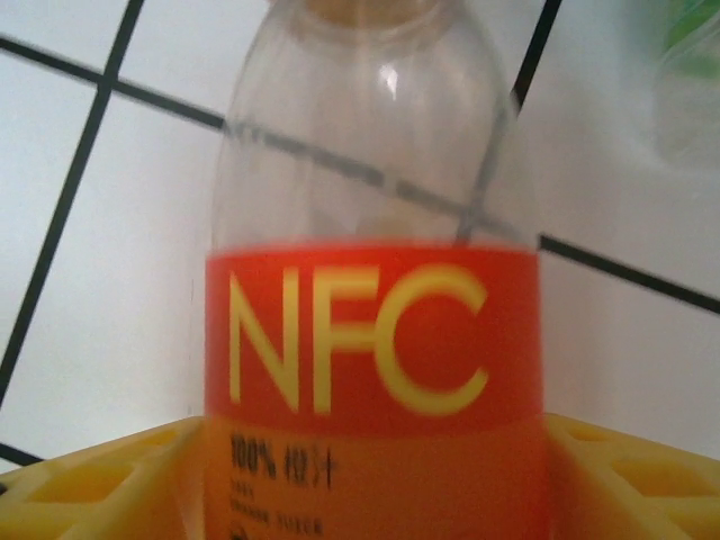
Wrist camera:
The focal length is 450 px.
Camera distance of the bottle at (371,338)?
It's about 5.3 cm away.
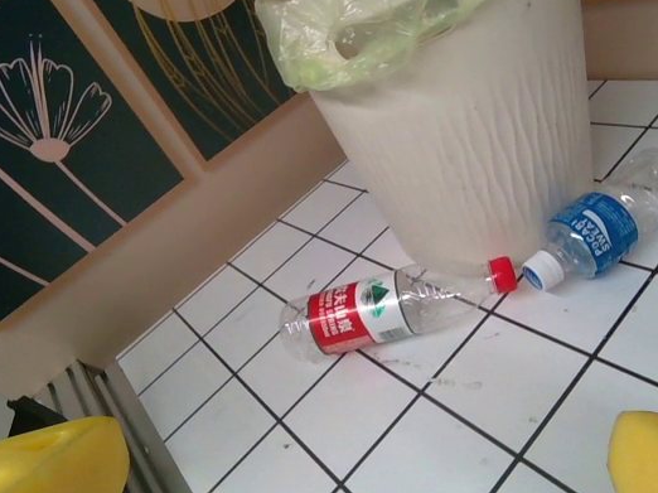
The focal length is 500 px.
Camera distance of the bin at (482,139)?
It's about 38.2 cm away.
